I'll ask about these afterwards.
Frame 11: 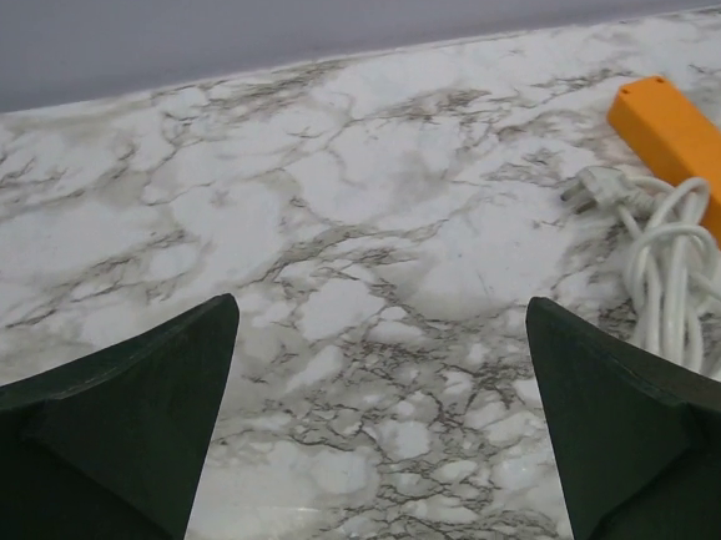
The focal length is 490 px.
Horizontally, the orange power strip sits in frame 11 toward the right.
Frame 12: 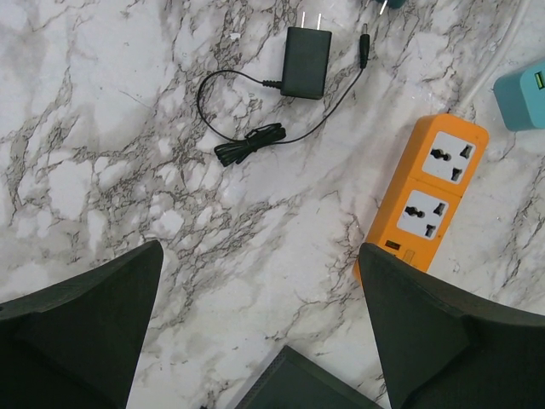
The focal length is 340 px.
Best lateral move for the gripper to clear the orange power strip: left.
